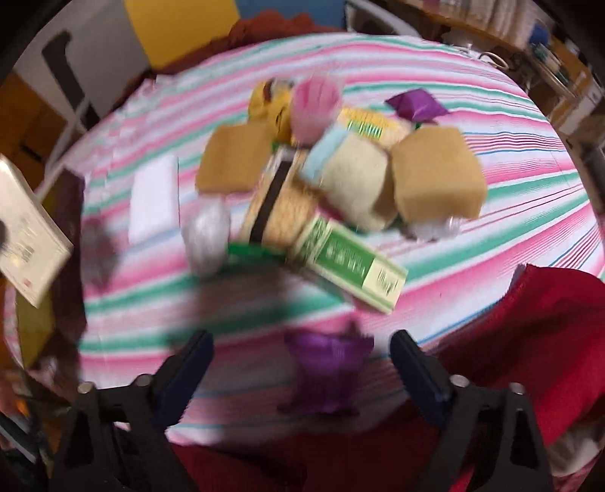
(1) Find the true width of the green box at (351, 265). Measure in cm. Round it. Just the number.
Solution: 3
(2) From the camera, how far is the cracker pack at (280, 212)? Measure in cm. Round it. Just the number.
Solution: 17
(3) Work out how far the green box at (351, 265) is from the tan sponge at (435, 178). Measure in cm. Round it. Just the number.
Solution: 7
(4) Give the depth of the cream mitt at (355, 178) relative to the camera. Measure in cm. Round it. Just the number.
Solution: 14
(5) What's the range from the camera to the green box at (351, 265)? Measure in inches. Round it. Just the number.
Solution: 5
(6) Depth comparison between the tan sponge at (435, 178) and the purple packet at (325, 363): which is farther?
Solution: purple packet
